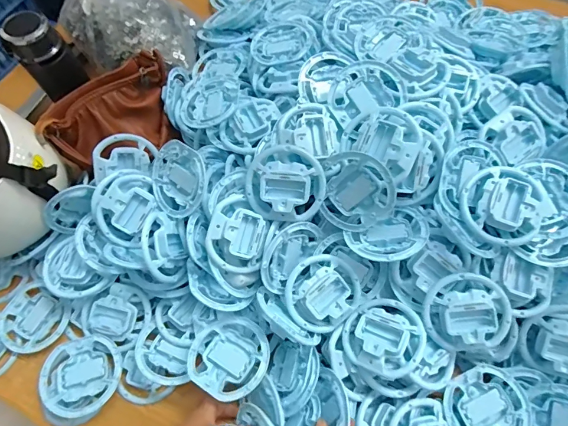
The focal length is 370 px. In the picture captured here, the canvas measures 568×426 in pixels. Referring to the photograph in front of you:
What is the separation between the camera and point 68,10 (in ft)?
2.12

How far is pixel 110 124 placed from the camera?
587 millimetres

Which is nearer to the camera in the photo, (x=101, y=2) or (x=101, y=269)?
(x=101, y=269)

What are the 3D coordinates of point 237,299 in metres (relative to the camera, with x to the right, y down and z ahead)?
(-0.065, 0.121, 0.512)

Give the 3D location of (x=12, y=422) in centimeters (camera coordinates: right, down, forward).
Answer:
(-52.4, 40.4, 70.8)

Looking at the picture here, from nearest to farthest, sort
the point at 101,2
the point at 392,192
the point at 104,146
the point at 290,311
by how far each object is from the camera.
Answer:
the point at 392,192, the point at 290,311, the point at 104,146, the point at 101,2

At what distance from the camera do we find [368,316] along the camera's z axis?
19.19 inches

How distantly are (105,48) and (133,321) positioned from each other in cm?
48.7

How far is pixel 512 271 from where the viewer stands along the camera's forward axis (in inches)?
18.34

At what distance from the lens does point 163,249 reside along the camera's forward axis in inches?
19.19

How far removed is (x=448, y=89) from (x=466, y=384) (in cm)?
40.5

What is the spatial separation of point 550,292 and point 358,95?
359 mm

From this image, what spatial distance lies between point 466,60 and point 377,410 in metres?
0.53

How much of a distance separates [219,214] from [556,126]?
1.611 ft

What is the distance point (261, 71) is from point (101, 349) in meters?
0.50

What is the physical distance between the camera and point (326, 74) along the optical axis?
53.2 centimetres

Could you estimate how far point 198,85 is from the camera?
601 millimetres

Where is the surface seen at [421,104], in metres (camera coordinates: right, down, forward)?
(0.182, -0.143, 0.486)

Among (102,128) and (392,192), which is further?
(102,128)

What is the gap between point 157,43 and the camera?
640 millimetres

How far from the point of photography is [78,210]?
0.55 meters

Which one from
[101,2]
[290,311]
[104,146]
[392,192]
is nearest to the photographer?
[392,192]

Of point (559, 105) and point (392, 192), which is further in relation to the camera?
point (559, 105)
